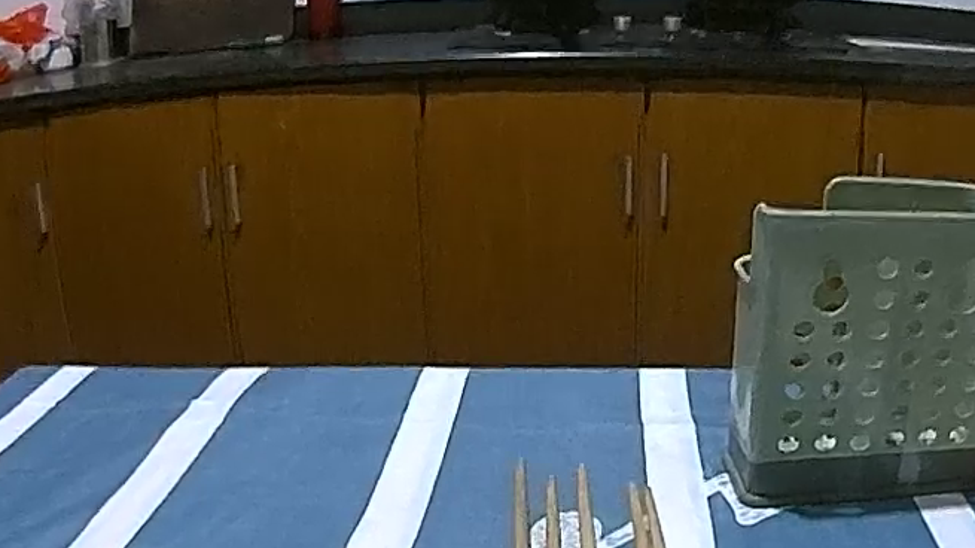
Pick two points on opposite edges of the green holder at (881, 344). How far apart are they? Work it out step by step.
Actual size ≈ 16.2 cm
Opposite edges: (872, 501), (888, 177)
Apparent size = √((888 − 872)² + (501 − 177)²) = 324 px
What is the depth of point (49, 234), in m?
1.616
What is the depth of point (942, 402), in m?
0.420
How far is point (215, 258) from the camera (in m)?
1.633
